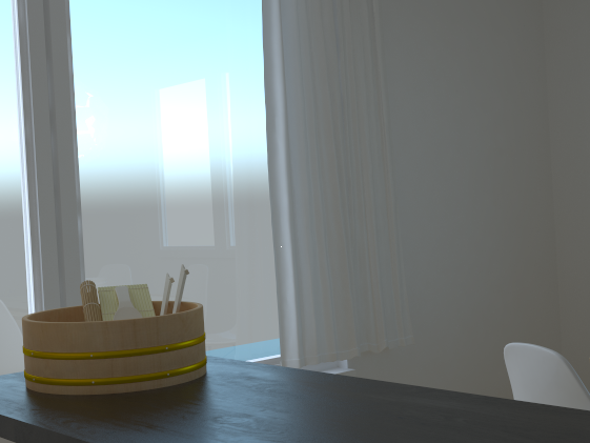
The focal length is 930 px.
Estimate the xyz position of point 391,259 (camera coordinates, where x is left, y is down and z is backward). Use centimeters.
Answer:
(-44, 17, -431)

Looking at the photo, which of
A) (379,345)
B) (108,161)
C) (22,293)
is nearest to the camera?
(22,293)

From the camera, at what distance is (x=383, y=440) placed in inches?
51.8

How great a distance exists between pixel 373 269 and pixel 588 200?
64.0 inches

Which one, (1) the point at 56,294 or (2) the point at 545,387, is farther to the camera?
(1) the point at 56,294

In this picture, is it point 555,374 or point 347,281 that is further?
point 347,281

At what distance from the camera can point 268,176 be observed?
12.7 ft

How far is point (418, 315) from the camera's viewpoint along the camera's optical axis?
178 inches

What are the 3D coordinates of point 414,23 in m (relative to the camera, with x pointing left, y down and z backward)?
(-0.58, -0.96, -4.57)

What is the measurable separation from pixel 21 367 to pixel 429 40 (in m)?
2.57

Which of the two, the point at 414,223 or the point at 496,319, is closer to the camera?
the point at 414,223

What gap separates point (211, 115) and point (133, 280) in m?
0.77

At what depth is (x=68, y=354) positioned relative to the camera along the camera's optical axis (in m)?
1.75

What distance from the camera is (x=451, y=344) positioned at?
4.69m

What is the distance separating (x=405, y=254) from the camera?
448 centimetres

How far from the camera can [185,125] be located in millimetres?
3741

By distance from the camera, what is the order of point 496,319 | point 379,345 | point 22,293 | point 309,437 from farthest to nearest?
point 496,319, point 379,345, point 22,293, point 309,437

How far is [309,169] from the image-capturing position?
3949 mm

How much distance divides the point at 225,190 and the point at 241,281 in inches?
15.2

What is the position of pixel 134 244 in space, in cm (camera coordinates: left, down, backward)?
(62, 9, -356)

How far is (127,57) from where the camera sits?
3562mm

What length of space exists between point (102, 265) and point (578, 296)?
2913mm

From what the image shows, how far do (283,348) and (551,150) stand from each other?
2.28 metres
